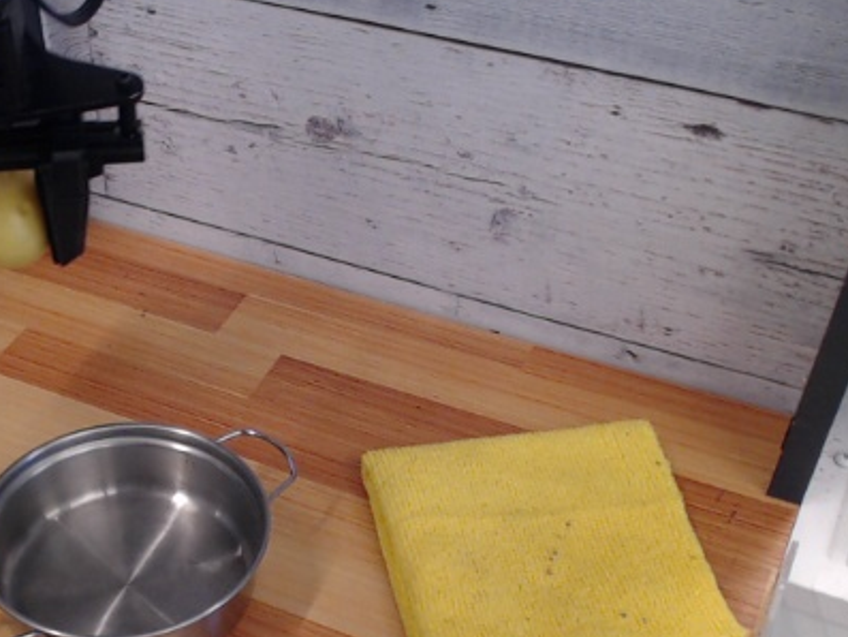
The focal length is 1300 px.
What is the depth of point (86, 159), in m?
0.42
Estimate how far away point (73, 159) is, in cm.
41.6
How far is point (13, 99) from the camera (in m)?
0.40
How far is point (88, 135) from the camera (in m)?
0.42
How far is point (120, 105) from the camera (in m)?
0.41
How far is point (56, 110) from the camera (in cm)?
40.5
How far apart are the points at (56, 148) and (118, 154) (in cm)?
2.1
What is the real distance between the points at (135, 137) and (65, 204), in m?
0.03
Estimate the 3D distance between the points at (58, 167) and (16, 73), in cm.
3.6
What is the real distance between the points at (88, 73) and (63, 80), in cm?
0.9
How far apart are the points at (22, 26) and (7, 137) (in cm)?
3.5
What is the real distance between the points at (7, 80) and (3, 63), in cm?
0.6
